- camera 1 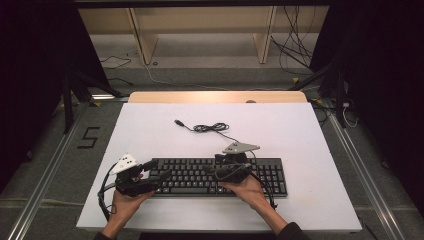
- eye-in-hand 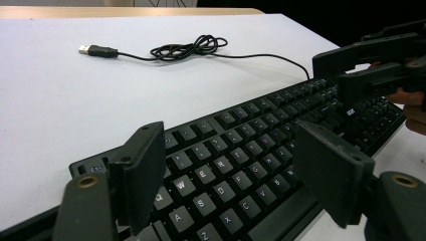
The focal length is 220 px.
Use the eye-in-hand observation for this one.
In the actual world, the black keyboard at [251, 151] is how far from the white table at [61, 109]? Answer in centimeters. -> 18
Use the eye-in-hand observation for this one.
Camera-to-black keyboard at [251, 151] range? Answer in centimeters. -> 19
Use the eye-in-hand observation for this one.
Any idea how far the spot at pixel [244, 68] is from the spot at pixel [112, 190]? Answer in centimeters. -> 31
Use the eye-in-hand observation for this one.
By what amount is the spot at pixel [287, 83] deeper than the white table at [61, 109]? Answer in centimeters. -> 14
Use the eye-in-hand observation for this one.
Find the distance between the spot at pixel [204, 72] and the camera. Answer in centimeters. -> 31
